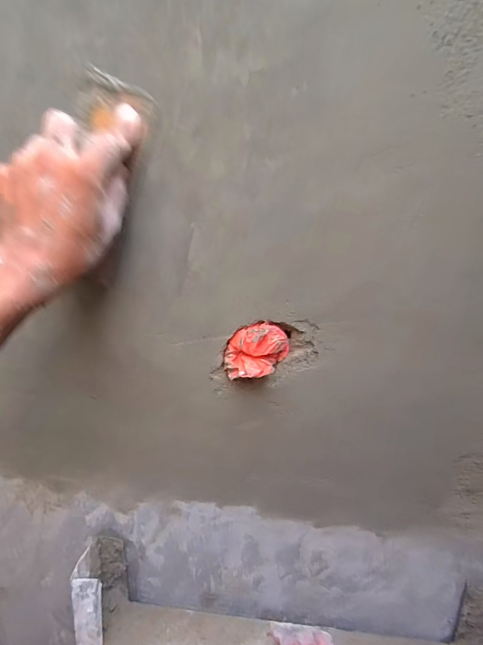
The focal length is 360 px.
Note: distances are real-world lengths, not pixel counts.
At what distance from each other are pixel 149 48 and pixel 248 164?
0.373 ft

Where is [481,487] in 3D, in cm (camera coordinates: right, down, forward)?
(26.3, 18.2, 38.3)

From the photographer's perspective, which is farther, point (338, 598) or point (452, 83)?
point (338, 598)

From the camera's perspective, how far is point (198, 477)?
16.84 inches

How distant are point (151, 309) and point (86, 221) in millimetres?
109

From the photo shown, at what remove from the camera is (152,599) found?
0.499 m

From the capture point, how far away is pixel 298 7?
0.285m

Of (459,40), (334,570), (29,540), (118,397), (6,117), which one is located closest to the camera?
(459,40)

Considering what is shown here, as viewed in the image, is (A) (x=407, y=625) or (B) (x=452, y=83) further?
(A) (x=407, y=625)

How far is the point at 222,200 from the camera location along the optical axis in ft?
1.076

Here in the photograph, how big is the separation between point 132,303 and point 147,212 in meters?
0.087

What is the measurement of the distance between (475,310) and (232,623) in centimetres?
48.9

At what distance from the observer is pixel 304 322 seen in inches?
13.84

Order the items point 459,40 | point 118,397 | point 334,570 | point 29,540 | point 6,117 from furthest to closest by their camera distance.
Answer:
point 29,540 > point 334,570 > point 118,397 > point 6,117 > point 459,40

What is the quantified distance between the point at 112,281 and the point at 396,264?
0.862 feet

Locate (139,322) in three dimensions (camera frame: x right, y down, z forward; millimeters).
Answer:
(-103, 2, 369)

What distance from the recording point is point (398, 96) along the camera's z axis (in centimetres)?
29.3

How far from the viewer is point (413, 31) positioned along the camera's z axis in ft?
0.923

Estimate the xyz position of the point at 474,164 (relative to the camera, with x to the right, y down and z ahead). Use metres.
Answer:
(0.182, -0.121, 0.296)

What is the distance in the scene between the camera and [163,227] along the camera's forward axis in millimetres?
340

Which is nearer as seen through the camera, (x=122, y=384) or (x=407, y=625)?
(x=122, y=384)

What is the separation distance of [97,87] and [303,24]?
0.547 feet

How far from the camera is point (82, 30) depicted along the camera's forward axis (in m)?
0.308
